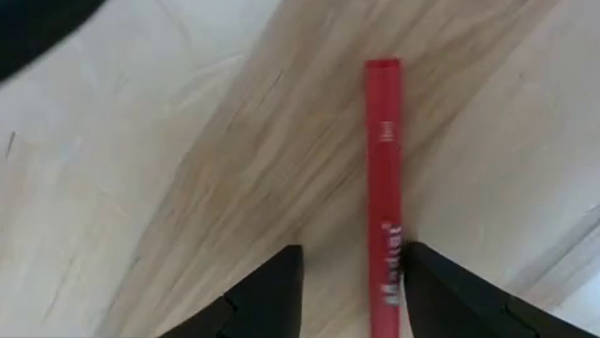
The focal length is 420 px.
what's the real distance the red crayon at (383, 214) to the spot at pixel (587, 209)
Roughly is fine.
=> Around 5 cm.
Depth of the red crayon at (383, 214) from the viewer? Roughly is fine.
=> Around 10 cm.
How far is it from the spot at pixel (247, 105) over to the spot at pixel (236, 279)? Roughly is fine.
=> Around 5 cm.
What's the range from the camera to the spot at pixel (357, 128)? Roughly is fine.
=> Around 10 cm.
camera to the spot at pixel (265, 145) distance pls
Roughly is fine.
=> Around 10 cm.
